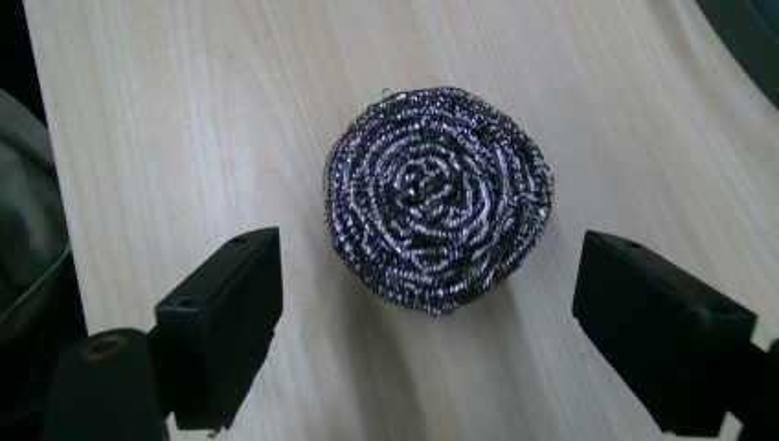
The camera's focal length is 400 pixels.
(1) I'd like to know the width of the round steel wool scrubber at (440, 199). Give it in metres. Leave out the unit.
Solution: 0.053
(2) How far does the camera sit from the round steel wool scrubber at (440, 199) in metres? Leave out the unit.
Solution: 0.094
